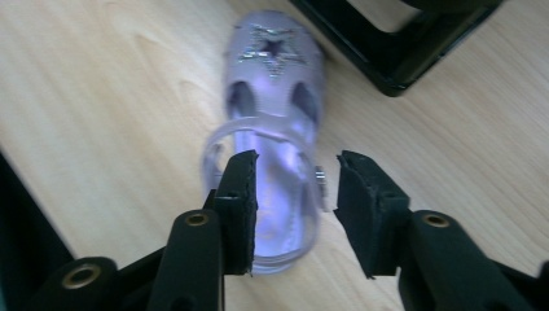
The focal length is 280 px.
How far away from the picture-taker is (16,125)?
20.5 centimetres

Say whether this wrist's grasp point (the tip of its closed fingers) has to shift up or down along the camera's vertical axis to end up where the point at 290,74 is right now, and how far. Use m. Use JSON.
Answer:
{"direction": "up", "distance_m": 0.057}

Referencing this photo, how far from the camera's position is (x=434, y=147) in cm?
20.6

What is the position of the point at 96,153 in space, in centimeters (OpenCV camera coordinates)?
(-12.8, -0.2, 20.2)

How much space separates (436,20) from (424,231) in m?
0.138

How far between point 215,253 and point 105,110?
0.639 ft

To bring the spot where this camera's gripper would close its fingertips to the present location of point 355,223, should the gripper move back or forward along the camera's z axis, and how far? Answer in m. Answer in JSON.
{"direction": "back", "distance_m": 0.024}

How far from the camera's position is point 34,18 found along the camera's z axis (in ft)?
0.739

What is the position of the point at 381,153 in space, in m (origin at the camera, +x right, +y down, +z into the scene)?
(0.079, -0.002, 0.205)

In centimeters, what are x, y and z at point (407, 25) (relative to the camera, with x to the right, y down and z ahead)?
(10.2, -10.0, 21.3)

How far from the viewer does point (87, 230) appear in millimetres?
190

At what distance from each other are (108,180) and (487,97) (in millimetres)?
289

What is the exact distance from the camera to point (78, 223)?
0.625 feet

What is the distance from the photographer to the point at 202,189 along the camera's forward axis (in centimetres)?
19.7

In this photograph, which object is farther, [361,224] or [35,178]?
[35,178]

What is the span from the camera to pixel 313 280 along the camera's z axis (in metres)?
0.184

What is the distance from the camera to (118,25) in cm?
22.5

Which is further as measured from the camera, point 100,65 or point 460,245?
point 100,65

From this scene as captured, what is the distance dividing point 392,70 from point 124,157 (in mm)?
203

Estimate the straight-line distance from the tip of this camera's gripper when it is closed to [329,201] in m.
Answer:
0.093

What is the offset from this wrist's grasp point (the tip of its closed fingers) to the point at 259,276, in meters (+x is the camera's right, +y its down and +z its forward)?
(-0.018, 0.071, 0.071)

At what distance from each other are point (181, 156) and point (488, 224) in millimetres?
222

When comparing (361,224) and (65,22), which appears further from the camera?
(65,22)

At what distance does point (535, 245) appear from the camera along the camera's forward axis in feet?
0.630

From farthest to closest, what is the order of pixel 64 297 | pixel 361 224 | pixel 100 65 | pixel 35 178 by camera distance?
1. pixel 100 65
2. pixel 35 178
3. pixel 361 224
4. pixel 64 297

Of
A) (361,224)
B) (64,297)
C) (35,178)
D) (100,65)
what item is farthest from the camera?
(100,65)

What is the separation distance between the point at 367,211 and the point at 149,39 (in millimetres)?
219
